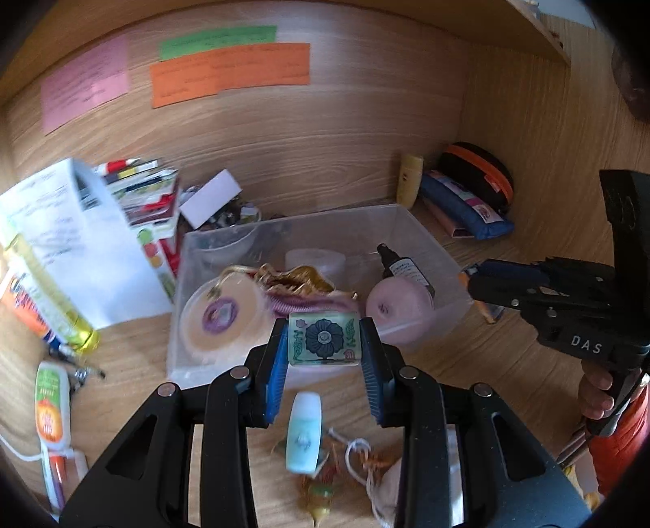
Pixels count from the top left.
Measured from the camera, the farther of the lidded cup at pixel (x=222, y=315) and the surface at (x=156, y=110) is the surface at (x=156, y=110).
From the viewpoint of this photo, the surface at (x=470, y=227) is 327 mm away.
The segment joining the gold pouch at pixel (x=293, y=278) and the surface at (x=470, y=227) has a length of 289 mm.
